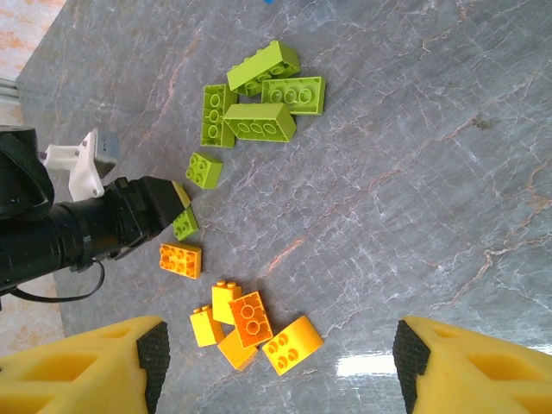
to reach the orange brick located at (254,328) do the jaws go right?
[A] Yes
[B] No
[B] No
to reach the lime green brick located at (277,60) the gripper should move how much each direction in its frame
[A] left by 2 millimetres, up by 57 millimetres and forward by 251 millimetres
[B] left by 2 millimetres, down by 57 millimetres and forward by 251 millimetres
[A] left by 2 millimetres, up by 57 millimetres and forward by 251 millimetres
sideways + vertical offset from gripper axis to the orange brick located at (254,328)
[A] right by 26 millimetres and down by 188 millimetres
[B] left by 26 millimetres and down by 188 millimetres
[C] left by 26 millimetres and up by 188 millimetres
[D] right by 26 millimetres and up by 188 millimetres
[B] left by 26 millimetres and down by 188 millimetres
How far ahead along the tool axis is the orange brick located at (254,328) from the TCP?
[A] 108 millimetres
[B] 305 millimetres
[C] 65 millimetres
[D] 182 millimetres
[D] 182 millimetres
